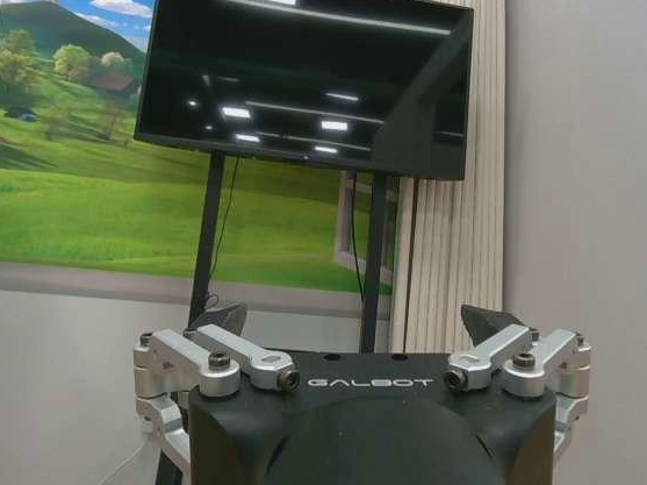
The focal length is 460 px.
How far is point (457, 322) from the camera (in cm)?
142.5
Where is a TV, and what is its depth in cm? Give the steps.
Position in the image: (272, 66)
Endpoints: (149, 47), (467, 98)
Size in the image = sqrt((467 - 149)^2 + (98 - 47)^2) = 322 px
Real size: about 93.5 cm
Distance = focal length * real size / size in the image = 460 * 93.5 / 322 = 133.6 cm
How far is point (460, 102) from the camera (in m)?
1.381
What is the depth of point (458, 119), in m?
1.374
